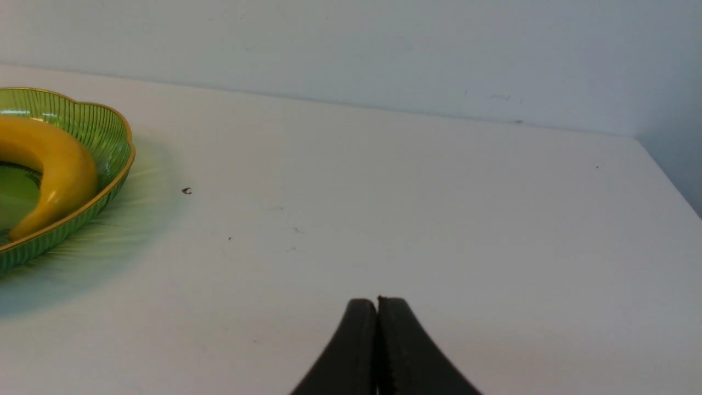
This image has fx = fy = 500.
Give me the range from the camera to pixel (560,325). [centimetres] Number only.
33.5

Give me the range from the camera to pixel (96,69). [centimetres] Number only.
57.3

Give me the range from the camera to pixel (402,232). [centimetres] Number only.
39.4

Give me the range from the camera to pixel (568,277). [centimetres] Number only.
37.3

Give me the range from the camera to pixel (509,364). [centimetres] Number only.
30.4

